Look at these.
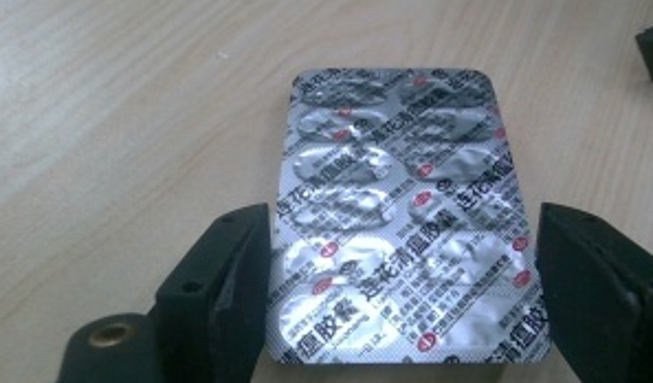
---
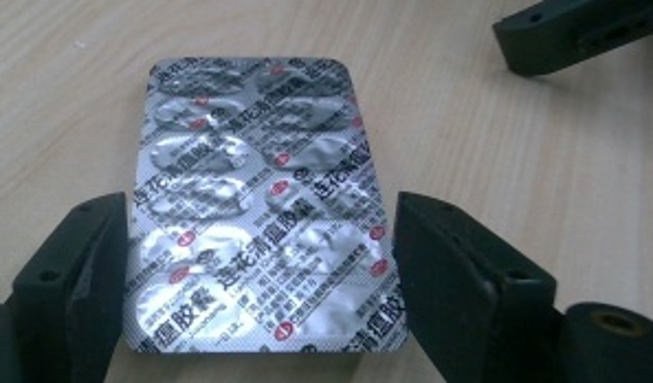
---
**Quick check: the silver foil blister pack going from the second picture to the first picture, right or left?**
right

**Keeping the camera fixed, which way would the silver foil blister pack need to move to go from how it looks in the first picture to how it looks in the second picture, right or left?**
left

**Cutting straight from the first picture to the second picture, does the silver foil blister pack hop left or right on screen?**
left

